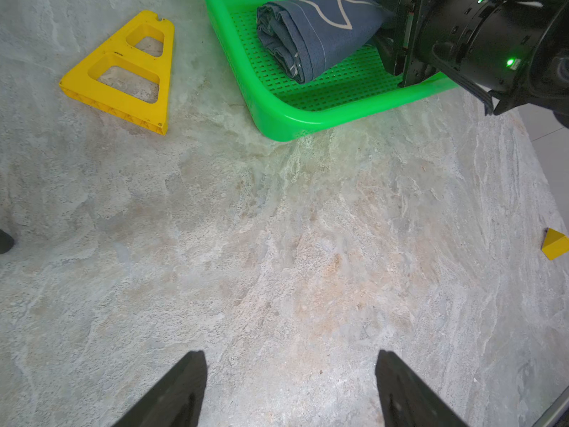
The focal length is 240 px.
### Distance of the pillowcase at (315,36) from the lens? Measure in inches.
9.9 in.

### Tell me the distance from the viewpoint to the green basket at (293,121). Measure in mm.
227 mm.

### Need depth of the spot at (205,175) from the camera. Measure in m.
0.267 m.

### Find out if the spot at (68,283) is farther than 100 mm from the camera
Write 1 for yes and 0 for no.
1

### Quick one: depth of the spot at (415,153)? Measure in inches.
14.7 in.

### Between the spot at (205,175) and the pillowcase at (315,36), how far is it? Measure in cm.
18.1 cm.

